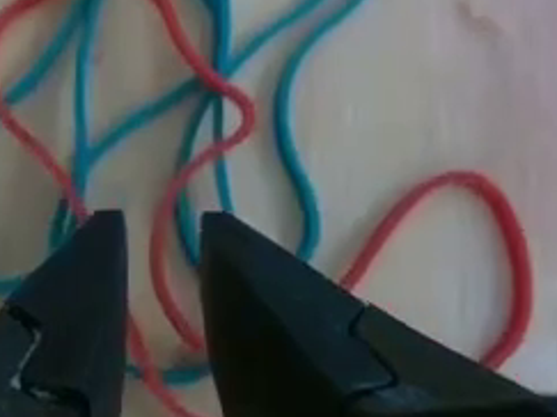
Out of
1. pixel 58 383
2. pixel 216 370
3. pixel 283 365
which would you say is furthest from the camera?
pixel 216 370

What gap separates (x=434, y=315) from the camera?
145 mm

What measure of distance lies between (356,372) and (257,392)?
0.021 metres

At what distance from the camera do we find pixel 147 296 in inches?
4.84

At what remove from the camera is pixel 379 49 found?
152 millimetres

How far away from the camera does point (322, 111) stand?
0.472ft

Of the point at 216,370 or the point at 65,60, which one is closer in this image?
the point at 216,370

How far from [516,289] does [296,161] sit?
0.158ft

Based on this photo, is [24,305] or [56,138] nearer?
[24,305]

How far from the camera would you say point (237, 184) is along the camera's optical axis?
13.4 cm

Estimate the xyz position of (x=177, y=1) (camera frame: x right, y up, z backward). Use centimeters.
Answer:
(-1.8, 3.8, -13.5)

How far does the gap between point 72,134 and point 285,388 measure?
2.48 inches

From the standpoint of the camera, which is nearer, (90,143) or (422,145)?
(90,143)

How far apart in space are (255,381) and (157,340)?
0.039 m

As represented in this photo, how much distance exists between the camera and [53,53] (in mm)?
123

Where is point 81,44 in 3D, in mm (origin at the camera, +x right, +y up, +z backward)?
(-34, 28, -125)

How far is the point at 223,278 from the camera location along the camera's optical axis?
0.315ft

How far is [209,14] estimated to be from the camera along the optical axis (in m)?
0.138

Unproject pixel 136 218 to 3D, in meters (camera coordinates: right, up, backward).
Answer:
(-0.024, -0.002, -0.125)

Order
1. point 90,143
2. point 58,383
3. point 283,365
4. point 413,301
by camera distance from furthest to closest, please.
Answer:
point 413,301 → point 90,143 → point 283,365 → point 58,383

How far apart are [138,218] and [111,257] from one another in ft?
0.125

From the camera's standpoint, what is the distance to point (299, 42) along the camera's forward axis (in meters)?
0.145
